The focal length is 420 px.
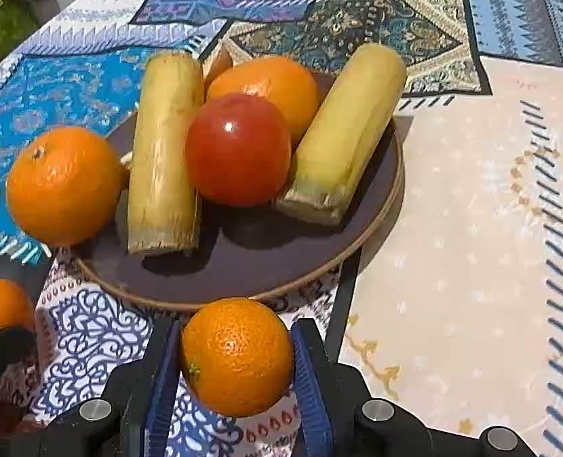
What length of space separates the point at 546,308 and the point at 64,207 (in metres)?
0.23

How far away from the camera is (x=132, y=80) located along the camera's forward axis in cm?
34.4

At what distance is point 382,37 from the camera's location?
0.32m

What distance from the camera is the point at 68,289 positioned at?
0.694 ft

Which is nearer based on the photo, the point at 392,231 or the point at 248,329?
the point at 248,329

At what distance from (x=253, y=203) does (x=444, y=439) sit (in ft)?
0.41

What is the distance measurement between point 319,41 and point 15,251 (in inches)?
10.96

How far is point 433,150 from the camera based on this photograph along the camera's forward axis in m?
0.23

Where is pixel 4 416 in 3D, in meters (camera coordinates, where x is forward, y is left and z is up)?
(0.164, 0.139, -0.098)

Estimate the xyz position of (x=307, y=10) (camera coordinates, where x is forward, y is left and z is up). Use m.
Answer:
(0.378, -0.031, 0.216)

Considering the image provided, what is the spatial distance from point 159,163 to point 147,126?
0.077 feet

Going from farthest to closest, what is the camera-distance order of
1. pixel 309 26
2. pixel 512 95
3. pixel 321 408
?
pixel 309 26 > pixel 512 95 > pixel 321 408

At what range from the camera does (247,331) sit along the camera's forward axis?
0.11m

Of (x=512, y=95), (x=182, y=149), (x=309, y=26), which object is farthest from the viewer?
(x=309, y=26)

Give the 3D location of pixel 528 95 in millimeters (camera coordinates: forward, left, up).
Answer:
(240, -171, 89)

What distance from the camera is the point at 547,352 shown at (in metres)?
0.15

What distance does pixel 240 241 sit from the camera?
206mm

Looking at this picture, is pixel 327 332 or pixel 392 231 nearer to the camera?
pixel 327 332

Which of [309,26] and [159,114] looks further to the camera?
[309,26]

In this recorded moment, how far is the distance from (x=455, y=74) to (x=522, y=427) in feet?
0.77

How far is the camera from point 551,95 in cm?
23.6

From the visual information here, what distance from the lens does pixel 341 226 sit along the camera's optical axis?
192 millimetres

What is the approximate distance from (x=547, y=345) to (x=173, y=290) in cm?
17.1
